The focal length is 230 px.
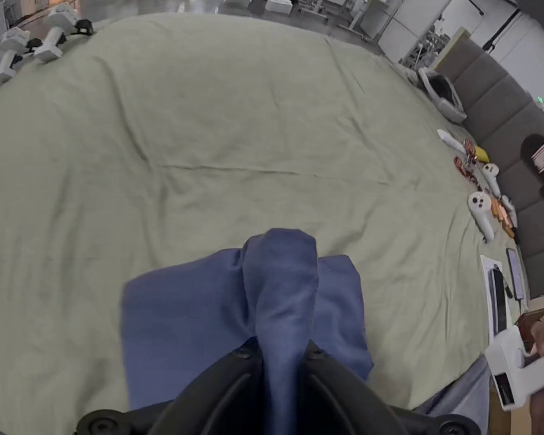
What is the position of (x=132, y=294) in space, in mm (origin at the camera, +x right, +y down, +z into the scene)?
(-135, 71, 189)

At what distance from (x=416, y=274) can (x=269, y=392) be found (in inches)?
12.22

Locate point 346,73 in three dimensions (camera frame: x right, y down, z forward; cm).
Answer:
(20.1, -40.6, 54.9)

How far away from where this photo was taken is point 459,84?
0.692 metres

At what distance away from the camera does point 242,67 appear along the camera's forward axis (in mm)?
420

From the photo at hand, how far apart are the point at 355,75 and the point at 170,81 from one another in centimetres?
49.5

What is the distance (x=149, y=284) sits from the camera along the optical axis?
0.640ft

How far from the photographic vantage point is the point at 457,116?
2.128 feet

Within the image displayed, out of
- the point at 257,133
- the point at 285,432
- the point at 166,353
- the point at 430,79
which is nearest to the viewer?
the point at 285,432

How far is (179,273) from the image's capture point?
20.3 cm

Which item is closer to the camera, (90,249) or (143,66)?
(90,249)

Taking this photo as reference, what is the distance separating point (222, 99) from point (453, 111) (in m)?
0.834

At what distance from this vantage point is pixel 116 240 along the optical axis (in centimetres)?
20.9

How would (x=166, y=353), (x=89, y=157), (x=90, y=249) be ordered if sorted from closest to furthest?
(x=166, y=353), (x=90, y=249), (x=89, y=157)

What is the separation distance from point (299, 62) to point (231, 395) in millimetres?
640

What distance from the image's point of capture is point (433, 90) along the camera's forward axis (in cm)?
66.8

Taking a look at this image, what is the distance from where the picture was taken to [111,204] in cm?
22.4

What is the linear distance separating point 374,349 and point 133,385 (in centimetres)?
26.5

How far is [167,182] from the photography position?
25.6cm

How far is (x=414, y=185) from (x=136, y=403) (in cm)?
52.5

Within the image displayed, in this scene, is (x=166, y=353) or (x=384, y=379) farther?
(x=384, y=379)

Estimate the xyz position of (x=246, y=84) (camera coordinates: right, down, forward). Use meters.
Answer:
(-0.049, -0.250, 0.391)

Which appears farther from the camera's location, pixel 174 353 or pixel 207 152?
pixel 207 152
